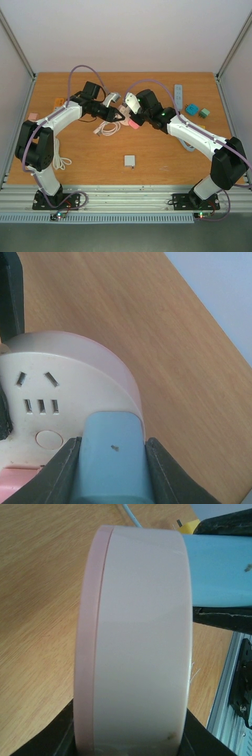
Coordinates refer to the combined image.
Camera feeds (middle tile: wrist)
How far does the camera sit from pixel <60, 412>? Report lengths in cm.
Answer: 9.6
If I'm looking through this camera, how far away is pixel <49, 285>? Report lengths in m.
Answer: 0.313
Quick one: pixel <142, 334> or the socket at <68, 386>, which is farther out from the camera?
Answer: pixel <142, 334>
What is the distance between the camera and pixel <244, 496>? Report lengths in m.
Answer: 0.348
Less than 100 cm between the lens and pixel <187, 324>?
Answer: yes
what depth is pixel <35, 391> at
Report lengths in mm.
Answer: 88
